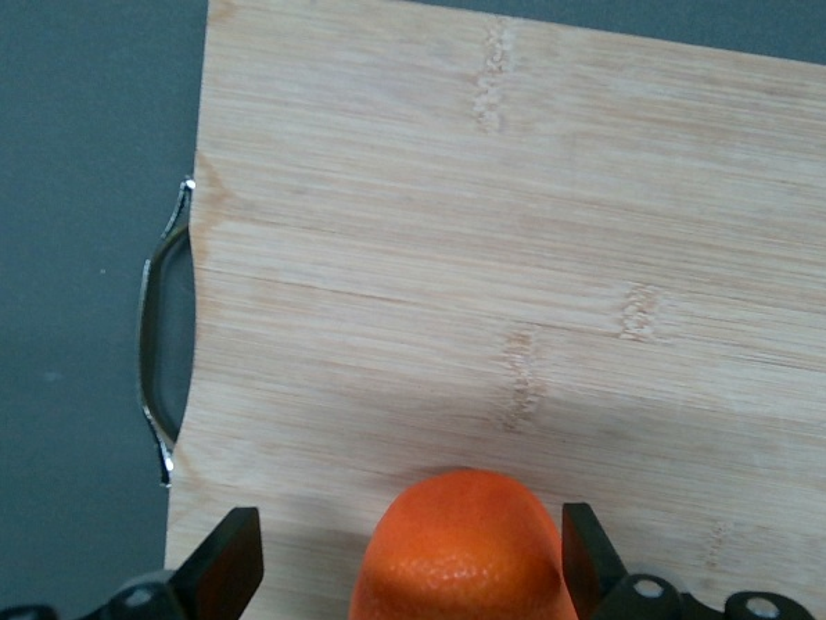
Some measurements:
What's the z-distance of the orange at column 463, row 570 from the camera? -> ~14.2 cm
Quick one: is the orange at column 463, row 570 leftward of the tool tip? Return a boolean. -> False
